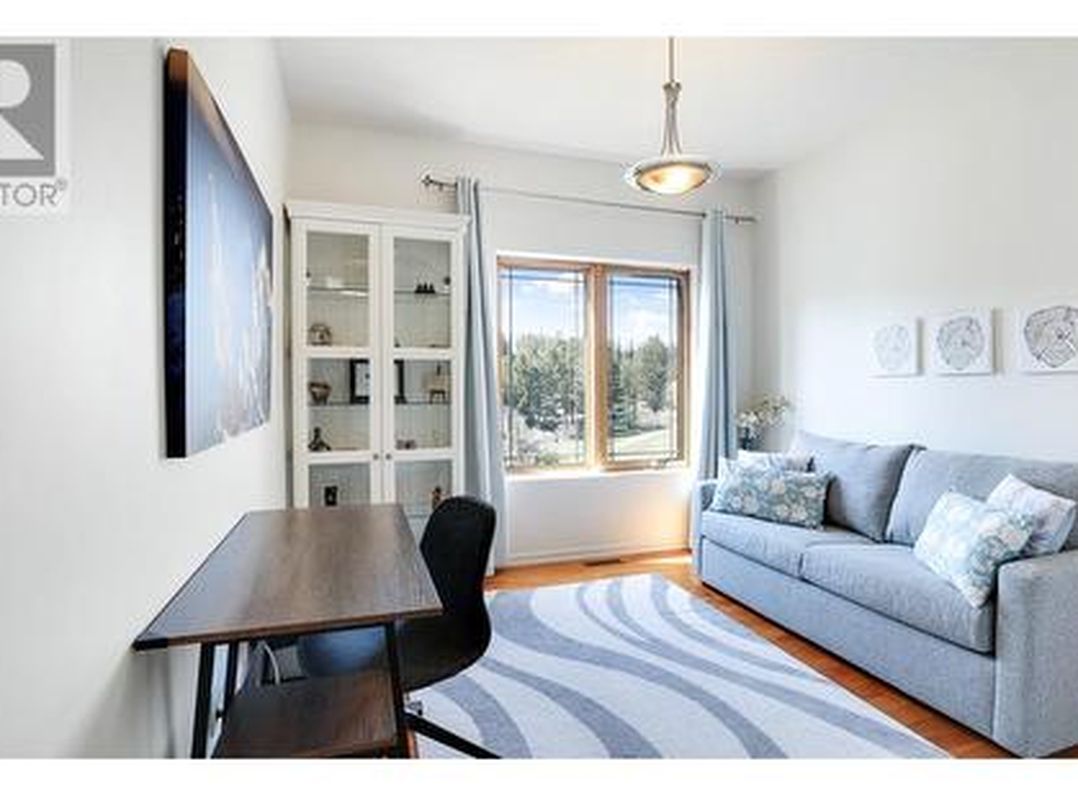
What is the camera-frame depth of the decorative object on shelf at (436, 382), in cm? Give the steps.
Opposite edges: (439, 362), (438, 404)
Real span across the view ~ 25.7 cm
Span in the image = sqrt((439 - 438)**2 + (404 - 362)**2) = 42 px
Focal length ~ 550 px
Depth = focal length * real span / span in the image = 550 * 25.7 / 42 = 336.5 cm
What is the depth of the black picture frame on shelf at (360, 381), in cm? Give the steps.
Opposite edges: (360, 359), (359, 404)
Real span across the view ~ 26.2 cm
Span in the image = sqrt((360 - 359)**2 + (404 - 359)**2) = 45 px
Depth = focal length * real span / span in the image = 550 * 26.2 / 45 = 320.2 cm
